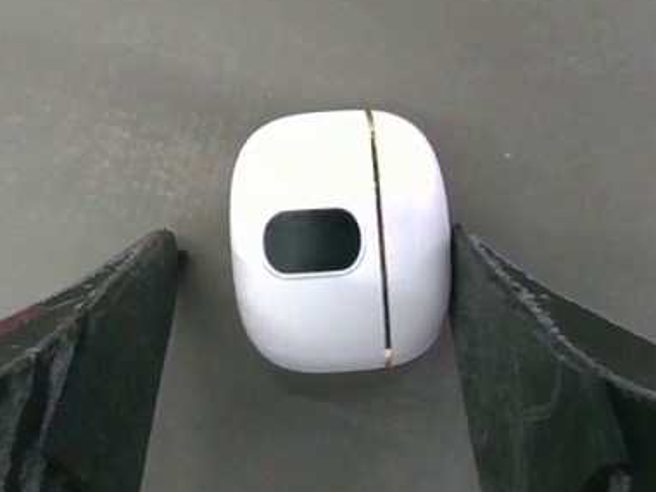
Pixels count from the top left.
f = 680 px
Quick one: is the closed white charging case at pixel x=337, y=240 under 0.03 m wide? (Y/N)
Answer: N
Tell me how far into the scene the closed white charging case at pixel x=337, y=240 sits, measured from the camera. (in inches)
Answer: It's 5 in away.
